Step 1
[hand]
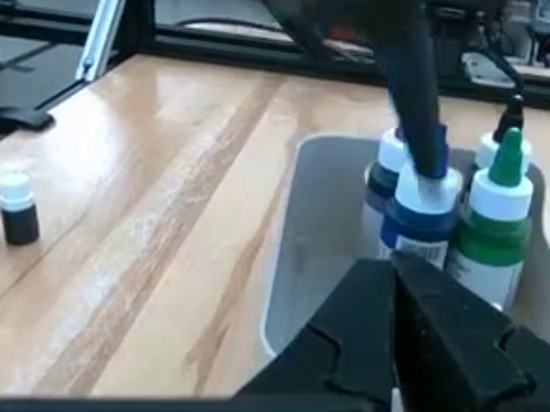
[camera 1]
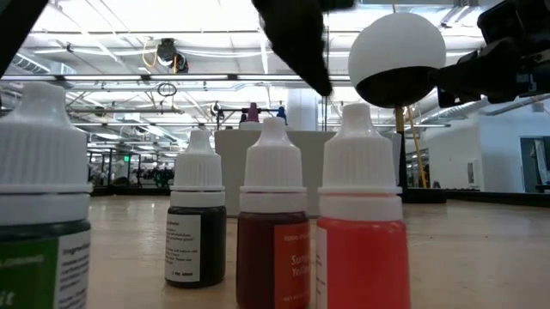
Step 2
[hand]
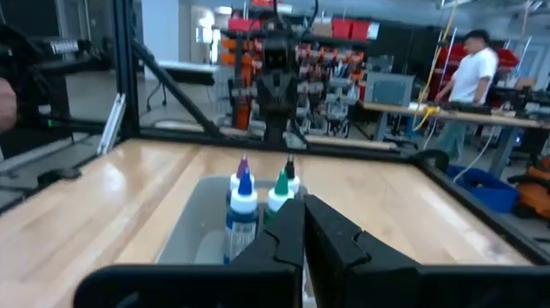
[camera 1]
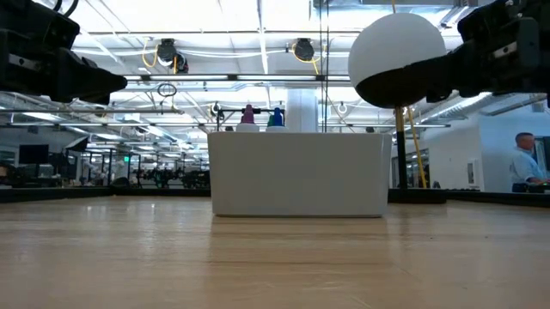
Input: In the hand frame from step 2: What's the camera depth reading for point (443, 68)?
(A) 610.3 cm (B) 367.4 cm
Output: (B)
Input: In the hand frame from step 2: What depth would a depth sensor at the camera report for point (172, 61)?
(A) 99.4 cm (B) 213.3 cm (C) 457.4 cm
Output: (C)
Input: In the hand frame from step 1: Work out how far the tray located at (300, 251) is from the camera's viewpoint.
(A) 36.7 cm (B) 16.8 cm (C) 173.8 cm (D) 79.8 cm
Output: (A)
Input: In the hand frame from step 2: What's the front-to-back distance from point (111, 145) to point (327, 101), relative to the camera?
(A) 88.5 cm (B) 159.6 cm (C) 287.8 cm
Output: (B)
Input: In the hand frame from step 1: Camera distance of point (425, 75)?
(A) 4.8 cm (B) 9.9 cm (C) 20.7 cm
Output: (C)
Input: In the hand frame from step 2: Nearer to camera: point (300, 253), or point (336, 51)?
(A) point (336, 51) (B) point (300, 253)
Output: (B)
